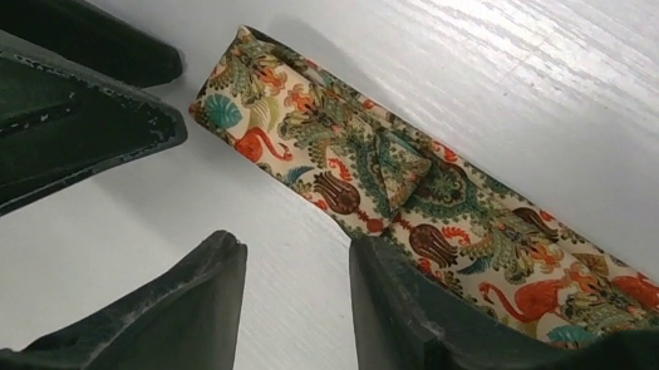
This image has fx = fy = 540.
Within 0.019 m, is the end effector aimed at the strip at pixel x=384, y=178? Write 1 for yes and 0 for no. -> 0
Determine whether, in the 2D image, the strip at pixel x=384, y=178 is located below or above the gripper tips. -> above
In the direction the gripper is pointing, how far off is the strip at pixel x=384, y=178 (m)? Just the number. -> 0.038
